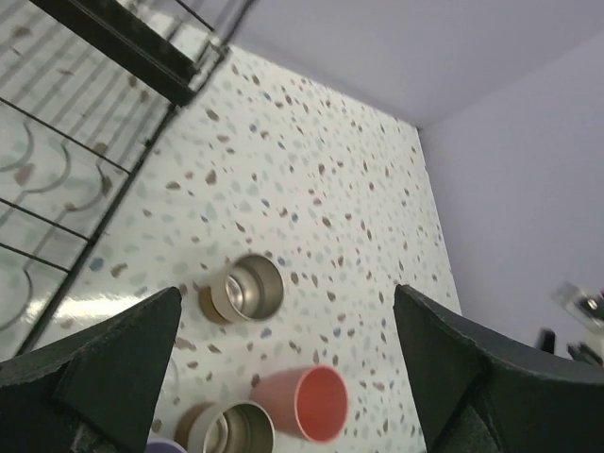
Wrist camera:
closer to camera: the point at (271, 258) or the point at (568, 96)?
point at (271, 258)
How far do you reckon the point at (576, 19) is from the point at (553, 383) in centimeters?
91.0
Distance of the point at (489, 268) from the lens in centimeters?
86.7
